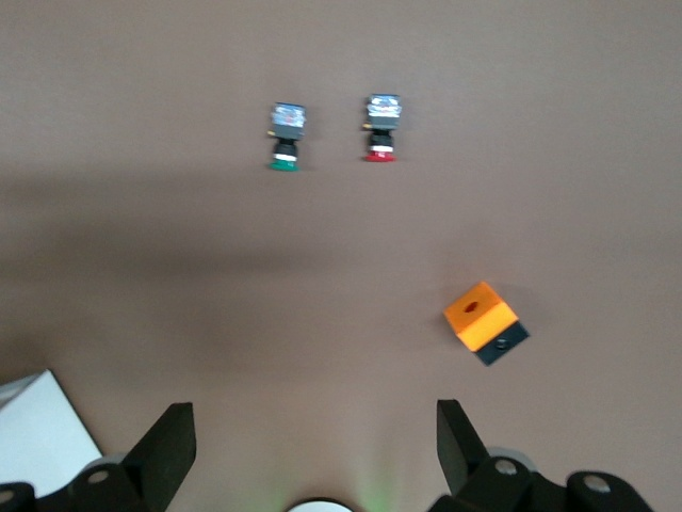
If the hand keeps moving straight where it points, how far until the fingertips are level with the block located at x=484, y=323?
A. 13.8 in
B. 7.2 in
A
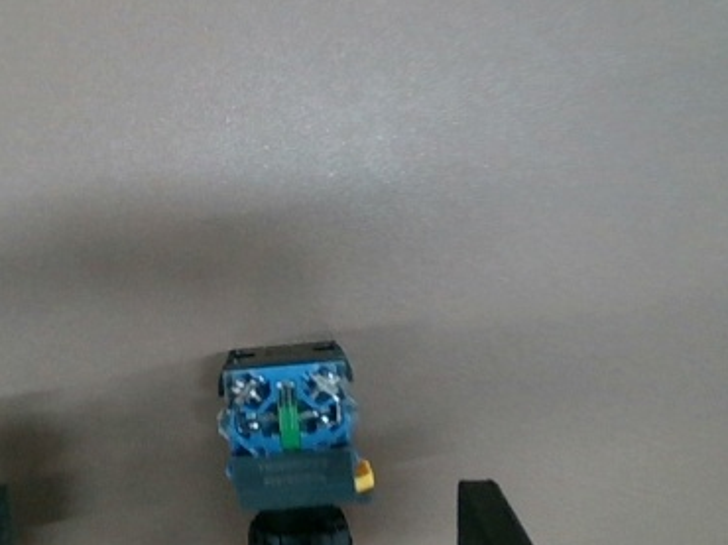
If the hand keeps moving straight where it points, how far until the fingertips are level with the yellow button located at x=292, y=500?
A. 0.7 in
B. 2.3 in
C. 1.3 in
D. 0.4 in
C
